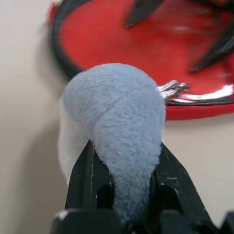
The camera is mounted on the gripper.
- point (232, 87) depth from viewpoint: 15.3 centimetres
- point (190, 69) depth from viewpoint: 16.0 centimetres
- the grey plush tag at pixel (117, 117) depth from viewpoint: 6.6 centimetres
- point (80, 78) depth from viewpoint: 8.3 centimetres
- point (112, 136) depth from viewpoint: 6.4 centimetres
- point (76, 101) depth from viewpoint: 8.1 centimetres
